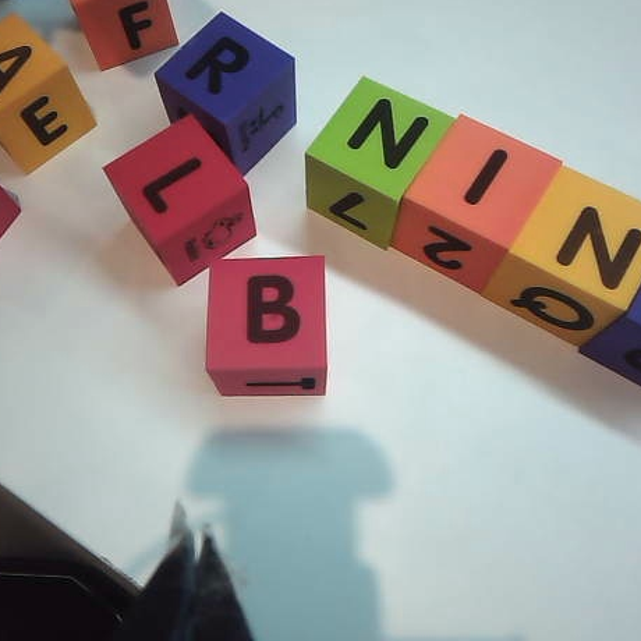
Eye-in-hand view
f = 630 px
Q: Check whether the green block at 381,135 measures more than 3 cm from side to side.
A: yes
Q: Judging by the image, how wide do you think the blue block at 229,77 is? I need it in centimetres. No need to be exact.
A: 7 cm
Q: The length of the green block at 381,135 is what? I need it in centimetres. No need to be exact.
A: 7 cm
Q: Work out how far the blue block at 229,77 is from the camera's viewpoint. I need it in centimetres. No need to be exact.
A: 31 cm
Q: From where this photo was taken, how far away is the green block at 381,135? I need it in centimetres. No need to be exact.
A: 29 cm
